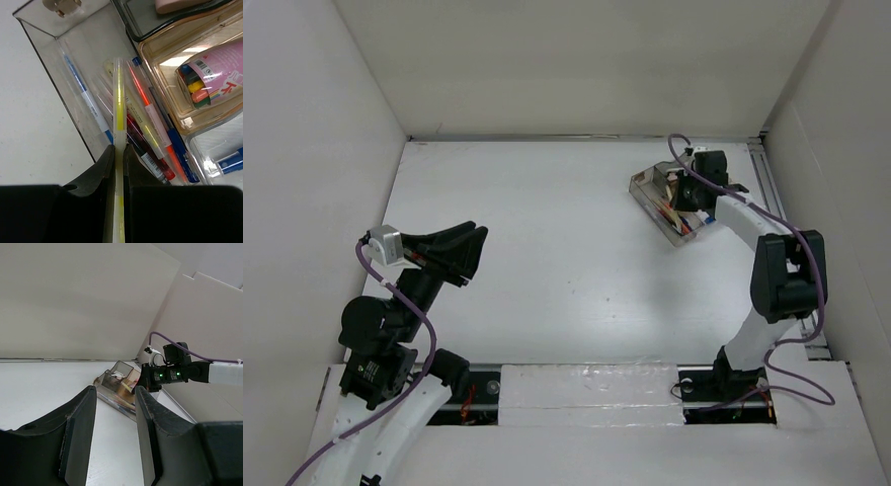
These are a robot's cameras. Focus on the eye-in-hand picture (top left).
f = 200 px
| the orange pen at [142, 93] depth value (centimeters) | 21 |
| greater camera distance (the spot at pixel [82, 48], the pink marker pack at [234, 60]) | spot at pixel [82, 48] |
